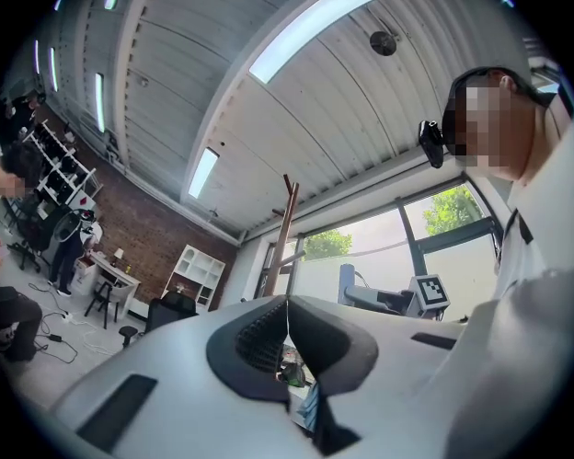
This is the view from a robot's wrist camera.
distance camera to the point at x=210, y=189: 2.59 meters
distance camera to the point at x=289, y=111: 1.25 meters
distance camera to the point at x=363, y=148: 1.41 meters
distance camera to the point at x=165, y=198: 2.55 meters
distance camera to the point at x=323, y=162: 1.70 meters
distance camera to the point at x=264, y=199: 2.53 meters
